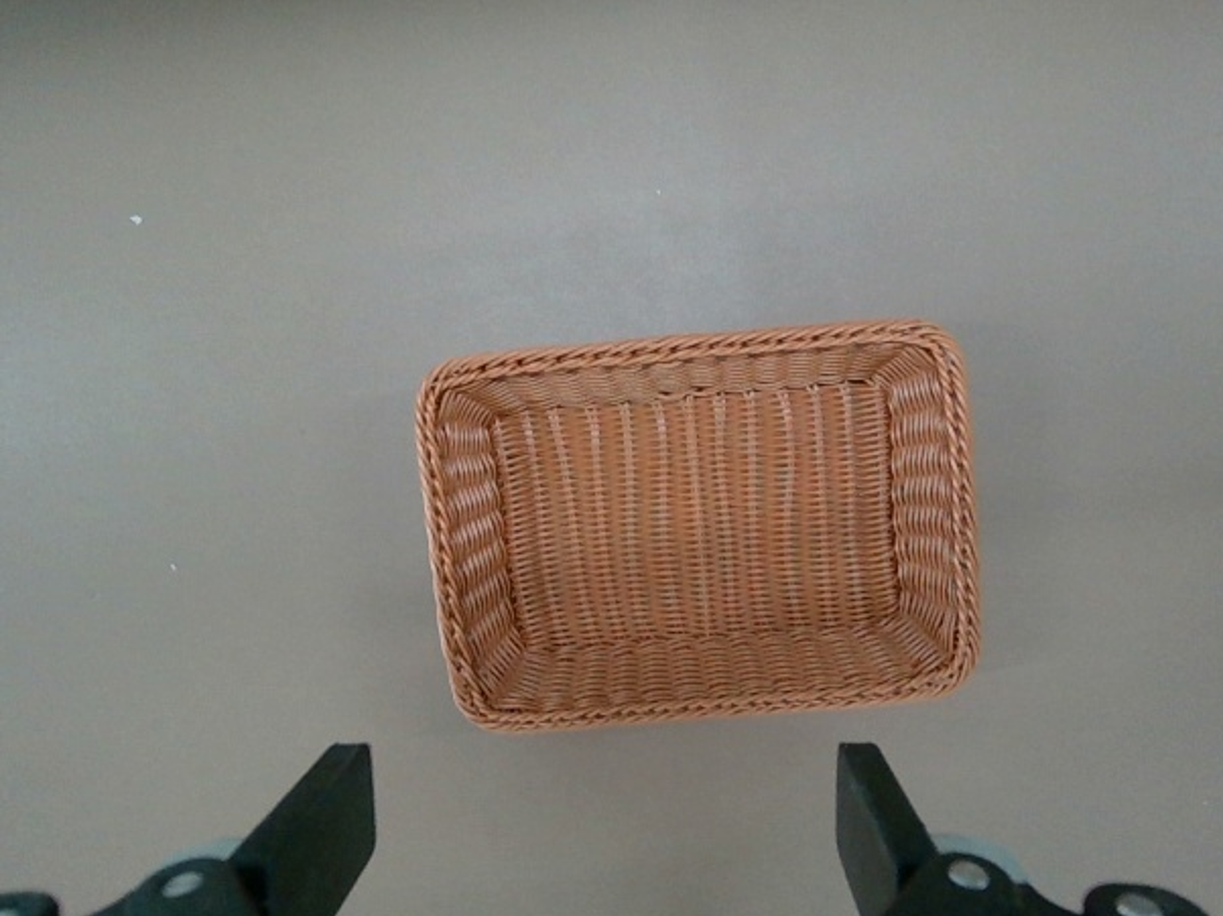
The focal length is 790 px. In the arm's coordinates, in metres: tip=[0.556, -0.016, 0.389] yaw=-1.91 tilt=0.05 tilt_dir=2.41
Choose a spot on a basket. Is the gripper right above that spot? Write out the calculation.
Basket: pixel (687, 527)
Going straight down, the gripper lands at: (652, 479)
Error right in the image ≈ 0.025 m
Error up in the image ≈ -0.035 m
Image right, in the arm's axes = (cos(yaw), sin(yaw)) = (cos(-1.91), sin(-1.91)) = (-0.333, -0.943)
Image up, in the arm's axes = (-sin(yaw), cos(yaw)) = (0.943, -0.333)
Move = error right × image right + error up × image up = 0.025 × (-0.333, -0.943) + (-0.035) × (0.943, -0.333) = (-0.041, -0.012) m
Goal = tip + move = (0.556, -0.016) + (-0.041, -0.012) = (0.515, -0.028) m
Length of the move = √((-0.041)² + (-0.012)²) = 0.043 m
Lined up (within 0.02 m)? 0.043 ≥ 0.02, so no
